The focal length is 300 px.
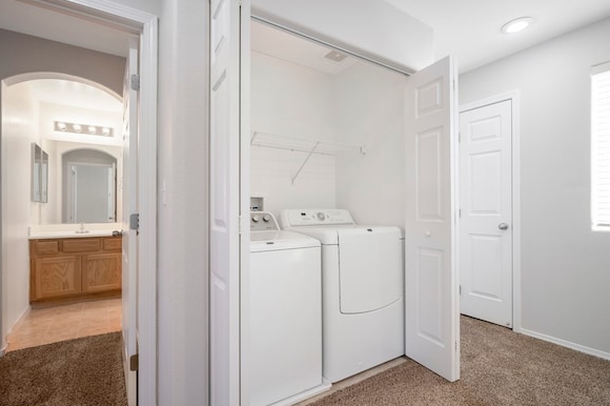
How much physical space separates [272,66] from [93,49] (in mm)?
1497

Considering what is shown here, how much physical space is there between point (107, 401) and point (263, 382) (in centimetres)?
94

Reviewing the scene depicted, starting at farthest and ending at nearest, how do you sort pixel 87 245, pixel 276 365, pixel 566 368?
pixel 87 245 → pixel 566 368 → pixel 276 365

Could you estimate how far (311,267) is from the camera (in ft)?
5.79

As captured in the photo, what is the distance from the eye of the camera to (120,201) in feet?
13.8

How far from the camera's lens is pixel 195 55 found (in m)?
1.31

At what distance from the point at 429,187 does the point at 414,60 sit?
95cm

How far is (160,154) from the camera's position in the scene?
1.51m

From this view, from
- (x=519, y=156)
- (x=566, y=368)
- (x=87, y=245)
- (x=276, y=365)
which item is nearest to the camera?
(x=276, y=365)

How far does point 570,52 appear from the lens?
93.8 inches

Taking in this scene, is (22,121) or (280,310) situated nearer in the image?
(280,310)

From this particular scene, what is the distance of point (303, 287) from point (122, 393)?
1272 millimetres

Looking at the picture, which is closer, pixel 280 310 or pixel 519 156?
pixel 280 310

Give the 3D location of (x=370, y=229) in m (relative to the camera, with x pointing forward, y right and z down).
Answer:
(2.09, 0.46, 0.19)

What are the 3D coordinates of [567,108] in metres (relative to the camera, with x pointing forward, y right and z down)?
(2.39, 2.09, -0.75)

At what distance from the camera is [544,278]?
98.9 inches

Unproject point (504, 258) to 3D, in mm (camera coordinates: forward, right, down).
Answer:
(2745, 1835, 510)

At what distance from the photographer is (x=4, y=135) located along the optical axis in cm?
235

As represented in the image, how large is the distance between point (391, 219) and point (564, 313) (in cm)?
157

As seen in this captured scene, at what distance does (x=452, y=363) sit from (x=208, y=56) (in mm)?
2209

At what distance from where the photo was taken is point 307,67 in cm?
287

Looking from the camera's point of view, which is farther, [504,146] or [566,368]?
[504,146]

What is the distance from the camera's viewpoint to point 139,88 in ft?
5.29
